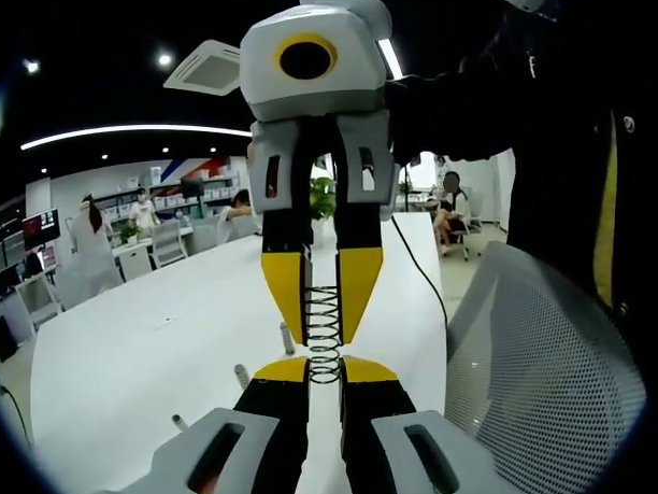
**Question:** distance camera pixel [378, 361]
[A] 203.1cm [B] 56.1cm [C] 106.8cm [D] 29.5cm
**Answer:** [D] 29.5cm

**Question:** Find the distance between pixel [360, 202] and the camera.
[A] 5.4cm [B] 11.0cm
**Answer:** [B] 11.0cm

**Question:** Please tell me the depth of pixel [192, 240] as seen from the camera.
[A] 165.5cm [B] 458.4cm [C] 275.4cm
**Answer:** [C] 275.4cm

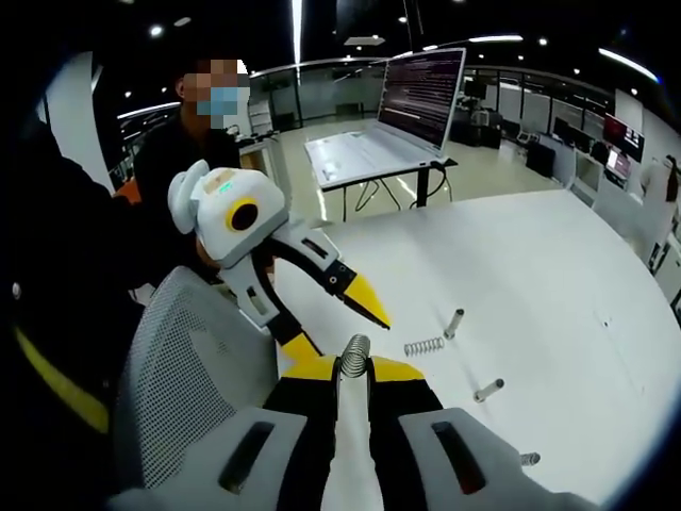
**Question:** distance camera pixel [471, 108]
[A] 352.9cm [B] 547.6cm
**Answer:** [A] 352.9cm

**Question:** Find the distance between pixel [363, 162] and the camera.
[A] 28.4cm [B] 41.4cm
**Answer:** [B] 41.4cm

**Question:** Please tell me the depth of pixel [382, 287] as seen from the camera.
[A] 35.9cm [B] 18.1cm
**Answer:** [A] 35.9cm

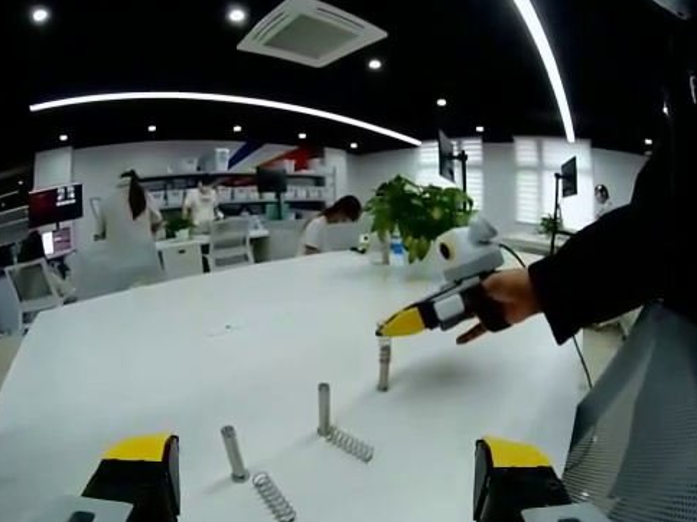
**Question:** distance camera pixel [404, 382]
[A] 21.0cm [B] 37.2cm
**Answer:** [B] 37.2cm

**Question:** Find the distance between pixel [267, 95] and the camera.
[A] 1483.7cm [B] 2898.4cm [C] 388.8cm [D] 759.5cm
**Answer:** [C] 388.8cm

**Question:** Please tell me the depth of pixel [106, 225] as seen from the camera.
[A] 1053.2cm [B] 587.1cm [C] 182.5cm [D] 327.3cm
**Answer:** [C] 182.5cm

